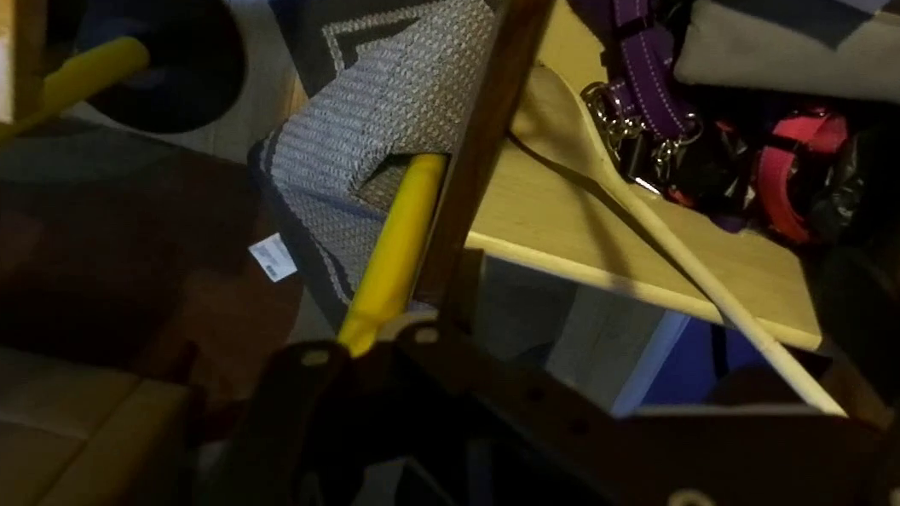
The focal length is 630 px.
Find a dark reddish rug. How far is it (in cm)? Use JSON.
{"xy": [134, 226], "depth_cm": 139.5}
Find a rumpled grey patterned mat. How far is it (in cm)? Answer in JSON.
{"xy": [396, 72], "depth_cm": 108.3}
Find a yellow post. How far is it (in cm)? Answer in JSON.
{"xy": [95, 72], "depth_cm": 102.8}
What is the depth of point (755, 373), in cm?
80.8
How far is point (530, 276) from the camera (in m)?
1.451
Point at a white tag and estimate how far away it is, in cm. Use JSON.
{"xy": [274, 259], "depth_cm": 141.8}
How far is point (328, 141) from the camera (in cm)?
109.7
